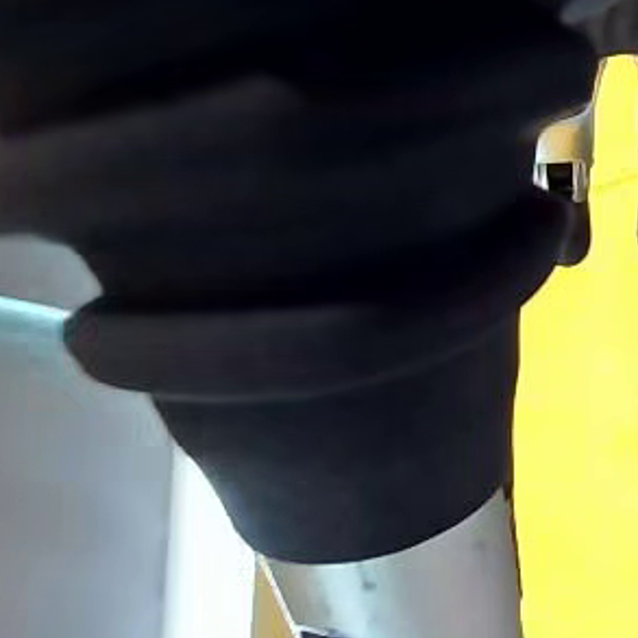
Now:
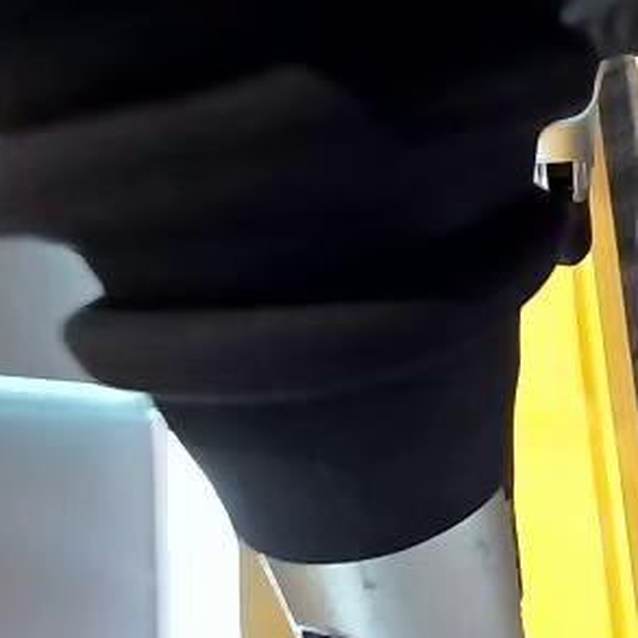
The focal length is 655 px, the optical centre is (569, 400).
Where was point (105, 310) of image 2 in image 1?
on the gripper
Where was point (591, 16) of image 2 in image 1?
on the gripper
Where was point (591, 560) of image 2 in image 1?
out of view
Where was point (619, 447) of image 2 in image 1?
out of view
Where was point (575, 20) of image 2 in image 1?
on the gripper
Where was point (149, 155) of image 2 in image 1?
on the gripper
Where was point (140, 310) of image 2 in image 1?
on the gripper
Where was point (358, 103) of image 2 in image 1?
on the gripper
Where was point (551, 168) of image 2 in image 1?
on the gripper
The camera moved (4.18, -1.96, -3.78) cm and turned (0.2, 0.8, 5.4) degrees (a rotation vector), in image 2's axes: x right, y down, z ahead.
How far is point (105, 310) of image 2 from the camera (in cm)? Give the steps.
Match in image 1: it moves with the camera, so can't triangulate
Depth ≈ 5.5 cm
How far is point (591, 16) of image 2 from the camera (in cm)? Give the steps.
Match in image 1: it moves with the camera, so can't triangulate
Depth ≈ 6.0 cm
